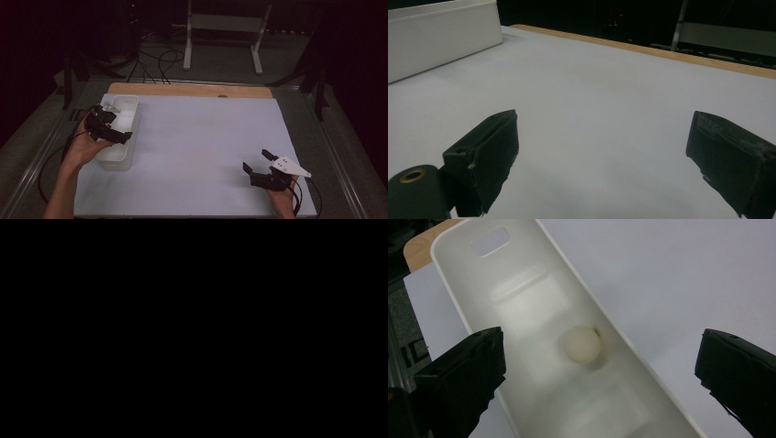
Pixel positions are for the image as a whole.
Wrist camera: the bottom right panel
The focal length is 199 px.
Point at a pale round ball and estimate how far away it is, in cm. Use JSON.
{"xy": [582, 344], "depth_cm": 22.9}
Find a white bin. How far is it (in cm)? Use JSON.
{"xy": [643, 369], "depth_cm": 13.7}
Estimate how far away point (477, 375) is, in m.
0.07
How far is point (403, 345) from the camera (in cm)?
107.0
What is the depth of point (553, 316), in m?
0.25
